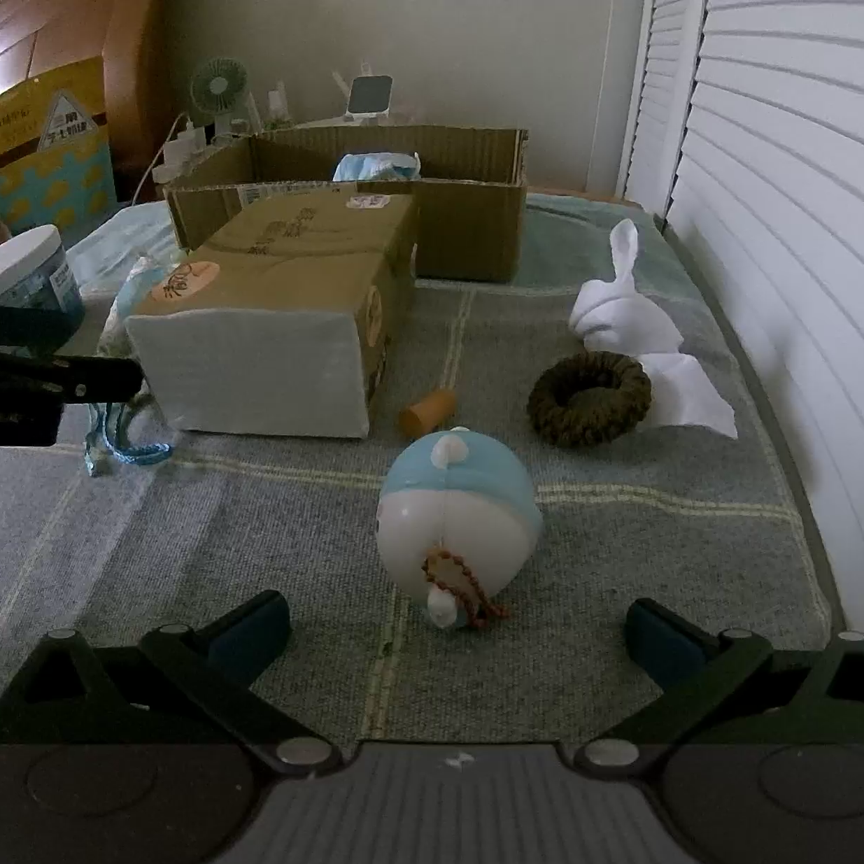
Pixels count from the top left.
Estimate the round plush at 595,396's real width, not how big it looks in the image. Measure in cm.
The round plush at 595,396: about 4.8 cm.

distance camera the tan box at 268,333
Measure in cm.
Approximately 16.6 cm.

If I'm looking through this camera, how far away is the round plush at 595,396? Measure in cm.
Depth: 19.8 cm.

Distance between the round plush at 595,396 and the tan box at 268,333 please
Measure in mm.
Around 124 mm, point to point.

